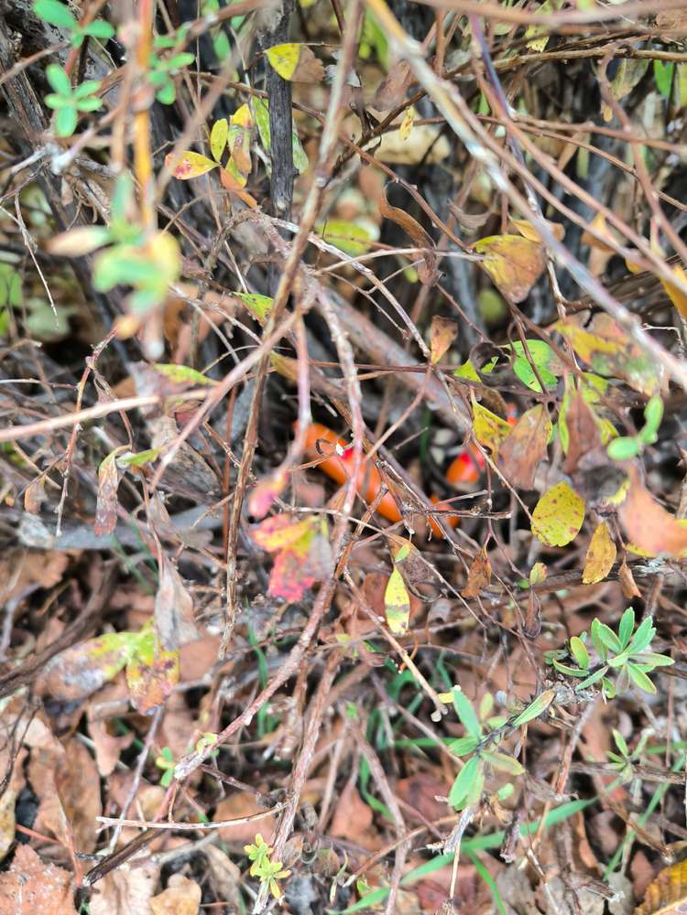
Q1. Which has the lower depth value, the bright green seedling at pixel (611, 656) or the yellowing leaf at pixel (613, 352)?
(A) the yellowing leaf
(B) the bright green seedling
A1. A

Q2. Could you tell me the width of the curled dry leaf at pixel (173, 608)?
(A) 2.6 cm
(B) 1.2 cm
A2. B

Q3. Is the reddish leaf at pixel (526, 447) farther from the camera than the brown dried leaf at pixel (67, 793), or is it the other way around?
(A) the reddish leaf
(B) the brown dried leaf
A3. B

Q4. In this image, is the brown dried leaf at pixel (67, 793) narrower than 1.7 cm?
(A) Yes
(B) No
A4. B

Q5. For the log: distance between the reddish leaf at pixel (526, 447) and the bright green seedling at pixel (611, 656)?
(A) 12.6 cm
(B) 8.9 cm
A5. B

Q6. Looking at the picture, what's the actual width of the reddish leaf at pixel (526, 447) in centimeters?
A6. 1.4 cm

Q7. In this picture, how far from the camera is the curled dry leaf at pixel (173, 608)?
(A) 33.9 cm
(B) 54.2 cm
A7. A

